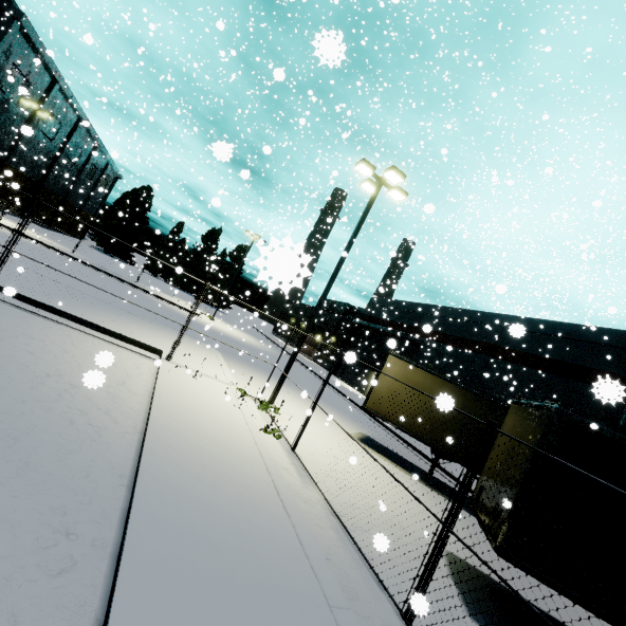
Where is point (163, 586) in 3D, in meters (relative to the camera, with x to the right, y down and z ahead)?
(-1.48, 2.71, 3.44)

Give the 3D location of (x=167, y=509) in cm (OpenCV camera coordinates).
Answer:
(-190, 257, 452)

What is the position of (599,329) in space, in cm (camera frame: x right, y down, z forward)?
(1676, 95, 1957)

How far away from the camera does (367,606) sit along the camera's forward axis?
189 inches

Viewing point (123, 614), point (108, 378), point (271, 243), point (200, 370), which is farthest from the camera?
point (200, 370)

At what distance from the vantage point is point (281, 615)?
12.4 ft

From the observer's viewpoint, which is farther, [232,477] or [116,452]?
[232,477]

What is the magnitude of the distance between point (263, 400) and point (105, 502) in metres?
8.73

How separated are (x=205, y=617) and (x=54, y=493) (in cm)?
230

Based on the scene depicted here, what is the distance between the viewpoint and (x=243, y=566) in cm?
420

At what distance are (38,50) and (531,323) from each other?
47.4 m

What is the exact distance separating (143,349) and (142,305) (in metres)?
11.9

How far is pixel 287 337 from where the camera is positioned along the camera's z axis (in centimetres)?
6164

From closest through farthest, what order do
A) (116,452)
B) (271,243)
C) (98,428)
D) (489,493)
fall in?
(271,243) → (116,452) → (98,428) → (489,493)

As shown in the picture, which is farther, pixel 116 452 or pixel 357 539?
pixel 357 539

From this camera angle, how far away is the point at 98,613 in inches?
120

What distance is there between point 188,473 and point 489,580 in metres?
7.31

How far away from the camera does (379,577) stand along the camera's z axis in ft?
18.1

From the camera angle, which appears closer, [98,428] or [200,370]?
[98,428]

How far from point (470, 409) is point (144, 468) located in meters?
11.8

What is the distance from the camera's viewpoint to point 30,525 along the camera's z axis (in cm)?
357

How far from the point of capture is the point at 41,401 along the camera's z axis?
5.86 m

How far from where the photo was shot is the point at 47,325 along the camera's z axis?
31.7 ft
